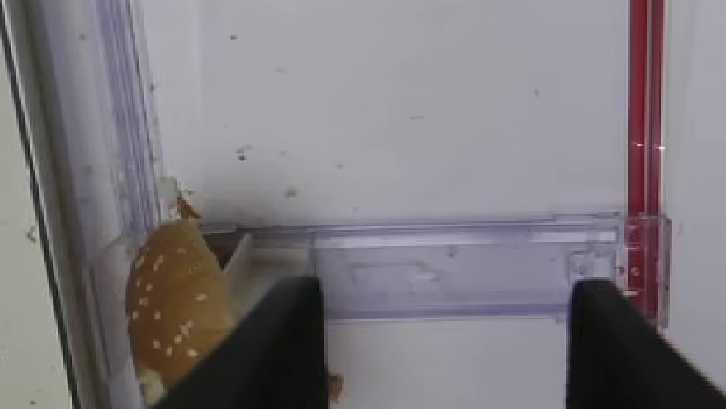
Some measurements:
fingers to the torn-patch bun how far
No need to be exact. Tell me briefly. 122 millimetres in a straight line.
